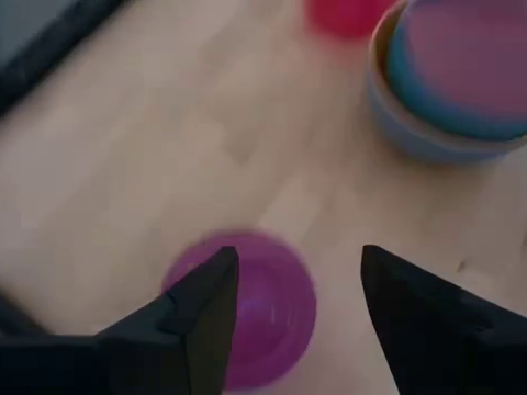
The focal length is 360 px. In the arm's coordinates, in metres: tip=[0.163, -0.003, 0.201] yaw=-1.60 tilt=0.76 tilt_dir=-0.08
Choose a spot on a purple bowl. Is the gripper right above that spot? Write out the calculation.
Purple bowl: pixel (258, 302)
Going straight down, the gripper lands at: (272, 322)
Gap right in the image ≈ -0.012 m
Gap up in the image ≈ 0.017 m
Image right, in the arm's axes = (cos(yaw), sin(yaw)) = (cos(-1.60), sin(-1.60)) = (-0.029, -1.000)
Image up, in the arm's axes = (-sin(yaw), cos(yaw)) = (1.000, -0.029)
Move = gap right × image right + gap up × image up = -0.012 × (-0.029, -1.000) + 0.017 × (1.000, -0.029) = (0.017, 0.012) m
Target = tip + move = (0.163, -0.003) + (0.017, 0.012) = (0.180, 0.009) m
Distance to move = √(0.017² + 0.012²) = 0.021 m
Lined up (within 0.02 m)? 0.021 ≥ 0.02, so no
